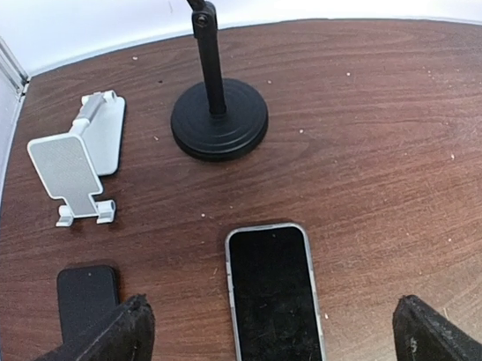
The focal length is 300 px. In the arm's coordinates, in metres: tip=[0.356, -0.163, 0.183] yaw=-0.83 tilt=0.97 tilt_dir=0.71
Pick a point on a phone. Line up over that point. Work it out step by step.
Phone: at (272, 288)
Spot straight below the gripper: (266, 320)
Error right in the image ≈ 0.005 m
Error up in the image ≈ 0.028 m
Image right, in the arm's axes = (cos(yaw), sin(yaw)) = (cos(-0.83), sin(-0.83)) = (0.675, -0.738)
Image up, in the arm's axes = (-sin(yaw), cos(yaw)) = (0.738, 0.675)
Move = error right × image right + error up × image up = 0.005 × (0.675, -0.738) + 0.028 × (0.738, 0.675) = (0.024, 0.015) m
Goal = tip + move = (0.356, -0.163) + (0.024, 0.015) = (0.380, -0.148) m
Distance to move = √(0.024² + 0.015²) = 0.028 m
Lined up to begin with (within 0.02 m)? 0.028 ≥ 0.02, so no
